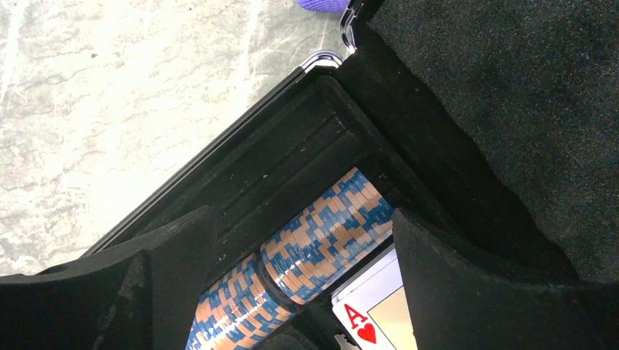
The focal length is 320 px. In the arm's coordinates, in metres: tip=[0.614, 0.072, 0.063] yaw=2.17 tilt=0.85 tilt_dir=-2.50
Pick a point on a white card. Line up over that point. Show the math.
White card: at (368, 300)
Where the gripper would land: (305, 209)
Error right in the picture: about 0.034 m
Error up in the picture: about -0.052 m
Picture right, in the arm's axes = (cos(yaw), sin(yaw)) = (cos(2.17), sin(2.17)) = (-0.564, 0.826)
Picture up, in the arm's axes = (-sin(yaw), cos(yaw)) = (-0.826, -0.564)
Move = error right * picture right + error up * picture up = 0.034 * (-0.564, 0.826) + (-0.052) * (-0.826, -0.564) = (0.024, 0.057) m
Target = tip + move = (0.614, 0.072) + (0.024, 0.057) = (0.638, 0.129) m
Distance to move = sqrt(0.024^2 + 0.057^2) = 0.062 m
Lined up to begin with (within 0.02 m)? 0.062 >= 0.02, so no
